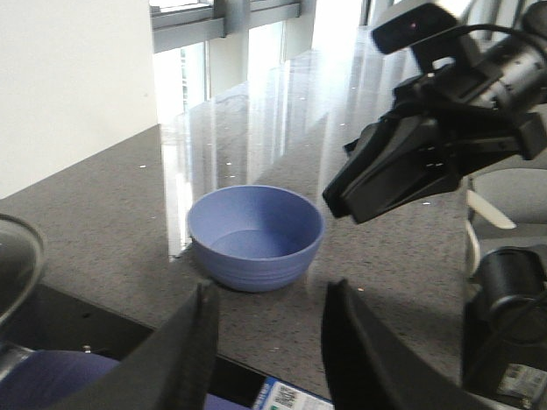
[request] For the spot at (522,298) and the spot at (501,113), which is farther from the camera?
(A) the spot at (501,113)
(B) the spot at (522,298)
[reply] (B) the spot at (522,298)
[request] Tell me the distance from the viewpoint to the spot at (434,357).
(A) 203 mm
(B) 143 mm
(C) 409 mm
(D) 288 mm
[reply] (C) 409 mm
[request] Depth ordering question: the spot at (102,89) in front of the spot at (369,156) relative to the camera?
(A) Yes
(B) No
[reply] (B) No
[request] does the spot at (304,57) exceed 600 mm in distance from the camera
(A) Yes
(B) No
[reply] (A) Yes
